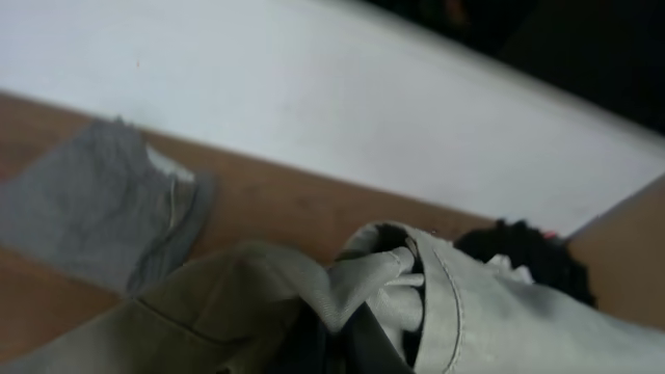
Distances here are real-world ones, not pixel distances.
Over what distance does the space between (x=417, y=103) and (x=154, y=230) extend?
0.54 m

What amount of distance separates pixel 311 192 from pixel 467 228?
451 millimetres

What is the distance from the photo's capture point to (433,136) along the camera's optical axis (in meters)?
0.77

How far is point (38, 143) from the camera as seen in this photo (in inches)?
23.33

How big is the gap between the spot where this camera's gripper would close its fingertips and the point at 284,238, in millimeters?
588

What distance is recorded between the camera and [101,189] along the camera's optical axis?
20.97 inches

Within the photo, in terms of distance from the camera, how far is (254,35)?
1.924 feet

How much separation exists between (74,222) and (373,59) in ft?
1.83

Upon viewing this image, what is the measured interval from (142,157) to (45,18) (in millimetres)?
265

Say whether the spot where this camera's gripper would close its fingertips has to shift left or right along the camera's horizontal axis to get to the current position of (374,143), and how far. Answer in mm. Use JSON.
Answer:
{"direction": "right", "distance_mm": 90}

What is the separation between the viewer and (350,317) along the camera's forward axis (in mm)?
73

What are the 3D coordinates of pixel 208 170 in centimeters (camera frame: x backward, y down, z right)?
(-67.7, -3.3, -25.5)

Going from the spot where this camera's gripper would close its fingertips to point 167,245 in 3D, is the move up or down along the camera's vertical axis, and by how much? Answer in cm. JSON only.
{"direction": "down", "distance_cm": 5.9}

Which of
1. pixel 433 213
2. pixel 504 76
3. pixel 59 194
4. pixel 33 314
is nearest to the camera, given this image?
pixel 33 314

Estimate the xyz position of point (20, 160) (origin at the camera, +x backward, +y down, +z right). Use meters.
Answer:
(-0.561, -0.045, -0.530)

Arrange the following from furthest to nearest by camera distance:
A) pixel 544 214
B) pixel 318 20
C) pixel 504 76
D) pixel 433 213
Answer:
pixel 544 214 → pixel 433 213 → pixel 504 76 → pixel 318 20

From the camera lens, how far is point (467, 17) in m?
0.62

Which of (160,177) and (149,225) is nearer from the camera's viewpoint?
(149,225)

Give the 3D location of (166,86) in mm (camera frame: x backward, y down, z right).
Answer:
(-648, -195, -326)

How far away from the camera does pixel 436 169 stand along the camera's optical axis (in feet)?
2.77

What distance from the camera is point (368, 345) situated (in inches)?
2.44

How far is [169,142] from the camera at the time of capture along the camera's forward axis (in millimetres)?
713

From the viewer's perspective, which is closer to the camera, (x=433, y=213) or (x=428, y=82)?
(x=428, y=82)

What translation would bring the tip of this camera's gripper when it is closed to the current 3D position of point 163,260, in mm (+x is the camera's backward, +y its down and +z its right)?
(-425, 79, -265)

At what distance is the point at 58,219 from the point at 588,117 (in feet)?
3.35

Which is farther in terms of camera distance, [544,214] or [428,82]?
[544,214]

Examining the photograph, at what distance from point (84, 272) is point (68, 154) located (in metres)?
0.18
